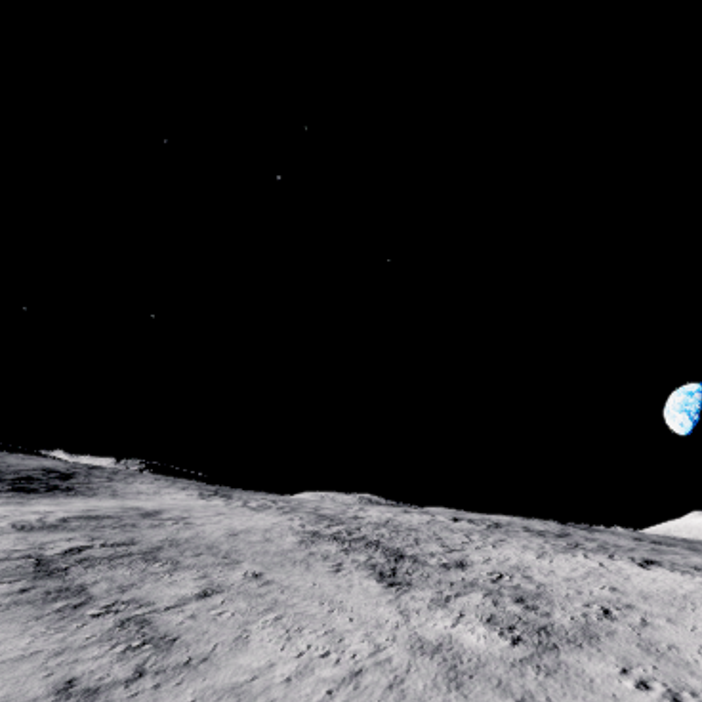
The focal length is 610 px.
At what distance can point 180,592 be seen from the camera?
2392 cm

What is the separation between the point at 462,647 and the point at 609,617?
23.2 ft

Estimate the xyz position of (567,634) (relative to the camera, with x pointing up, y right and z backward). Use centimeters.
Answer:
(-970, 729, -1877)

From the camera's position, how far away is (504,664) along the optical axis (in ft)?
52.8

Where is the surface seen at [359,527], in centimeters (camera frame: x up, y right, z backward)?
(-1505, 97, -4953)

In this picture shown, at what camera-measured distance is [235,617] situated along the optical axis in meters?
20.9

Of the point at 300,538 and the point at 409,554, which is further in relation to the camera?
the point at 300,538

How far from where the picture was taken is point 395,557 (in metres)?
33.9

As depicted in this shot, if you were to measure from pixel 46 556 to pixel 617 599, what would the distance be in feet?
83.4

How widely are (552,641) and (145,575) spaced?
1714cm

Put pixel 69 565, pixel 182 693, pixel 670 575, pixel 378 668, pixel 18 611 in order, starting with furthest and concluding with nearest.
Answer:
1. pixel 670 575
2. pixel 69 565
3. pixel 18 611
4. pixel 378 668
5. pixel 182 693

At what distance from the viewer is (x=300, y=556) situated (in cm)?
3288

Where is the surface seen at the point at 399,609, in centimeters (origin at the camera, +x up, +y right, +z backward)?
(-997, 191, -2213)

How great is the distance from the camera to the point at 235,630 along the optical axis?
19.4 meters

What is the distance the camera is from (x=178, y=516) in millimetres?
49629

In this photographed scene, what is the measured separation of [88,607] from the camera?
21.5m

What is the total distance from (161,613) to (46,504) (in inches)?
1636

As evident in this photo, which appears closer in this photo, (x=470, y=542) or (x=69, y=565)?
(x=69, y=565)

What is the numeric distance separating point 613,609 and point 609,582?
22.3 feet

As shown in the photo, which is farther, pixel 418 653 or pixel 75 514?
pixel 75 514

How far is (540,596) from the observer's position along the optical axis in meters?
24.5

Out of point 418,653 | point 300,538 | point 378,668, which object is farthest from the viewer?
point 300,538

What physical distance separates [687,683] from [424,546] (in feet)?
86.3
